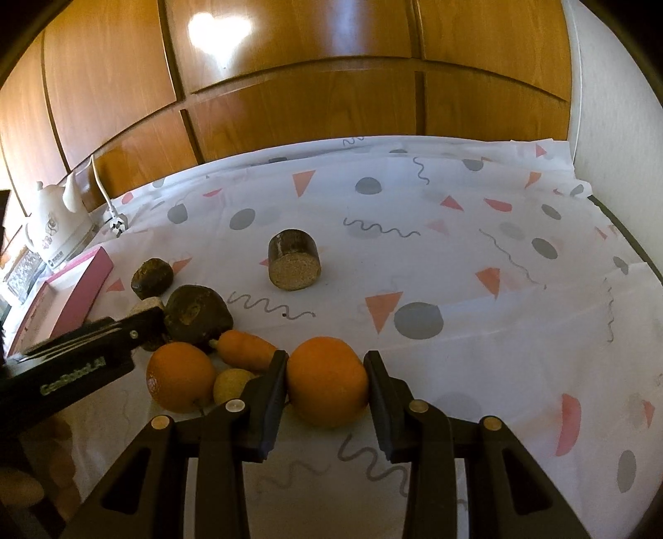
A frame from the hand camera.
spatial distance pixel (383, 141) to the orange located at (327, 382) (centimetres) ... 37.4
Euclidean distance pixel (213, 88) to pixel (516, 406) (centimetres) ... 51.4
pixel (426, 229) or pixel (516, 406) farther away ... pixel (426, 229)
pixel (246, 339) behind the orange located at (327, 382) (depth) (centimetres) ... 3.6
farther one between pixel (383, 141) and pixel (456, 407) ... pixel (383, 141)
